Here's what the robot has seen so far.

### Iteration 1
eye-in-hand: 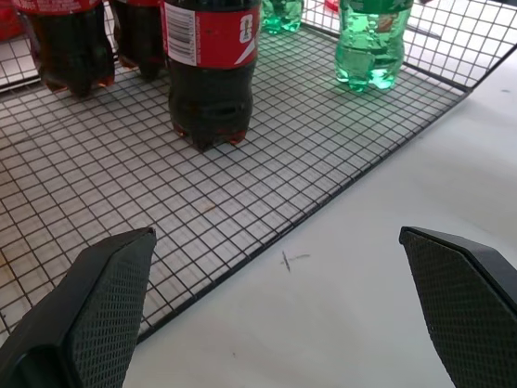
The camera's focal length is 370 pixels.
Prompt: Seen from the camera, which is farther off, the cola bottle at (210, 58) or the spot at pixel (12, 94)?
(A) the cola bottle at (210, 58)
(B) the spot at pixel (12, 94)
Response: B


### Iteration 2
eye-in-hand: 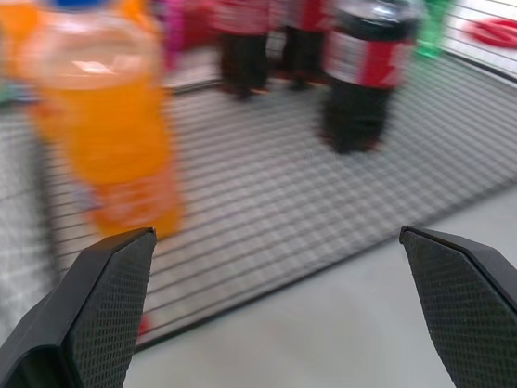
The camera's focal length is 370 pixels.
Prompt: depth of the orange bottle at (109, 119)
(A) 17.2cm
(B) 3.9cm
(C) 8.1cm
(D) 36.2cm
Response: A

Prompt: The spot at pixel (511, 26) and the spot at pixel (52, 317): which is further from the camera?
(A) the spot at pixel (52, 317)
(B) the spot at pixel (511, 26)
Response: B

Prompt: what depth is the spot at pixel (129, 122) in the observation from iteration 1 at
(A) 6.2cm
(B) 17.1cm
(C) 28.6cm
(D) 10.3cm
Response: C

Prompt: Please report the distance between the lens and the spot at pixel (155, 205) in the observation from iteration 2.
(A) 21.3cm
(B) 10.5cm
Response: A


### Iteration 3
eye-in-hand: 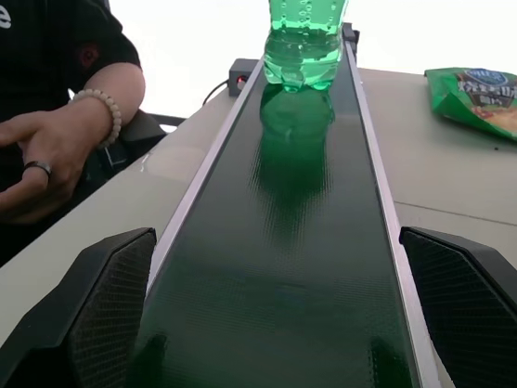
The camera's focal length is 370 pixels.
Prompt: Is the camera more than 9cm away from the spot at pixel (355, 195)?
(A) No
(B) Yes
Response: B

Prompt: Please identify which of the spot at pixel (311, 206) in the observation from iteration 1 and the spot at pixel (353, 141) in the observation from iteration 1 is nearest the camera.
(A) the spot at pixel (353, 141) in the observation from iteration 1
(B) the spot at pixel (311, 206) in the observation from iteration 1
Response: B

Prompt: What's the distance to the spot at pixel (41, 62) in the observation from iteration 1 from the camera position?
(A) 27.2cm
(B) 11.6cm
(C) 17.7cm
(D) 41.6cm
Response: A

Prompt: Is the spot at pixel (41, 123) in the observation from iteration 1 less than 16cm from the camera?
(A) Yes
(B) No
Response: B

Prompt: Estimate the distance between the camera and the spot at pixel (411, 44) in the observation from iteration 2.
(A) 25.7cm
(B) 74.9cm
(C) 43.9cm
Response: A

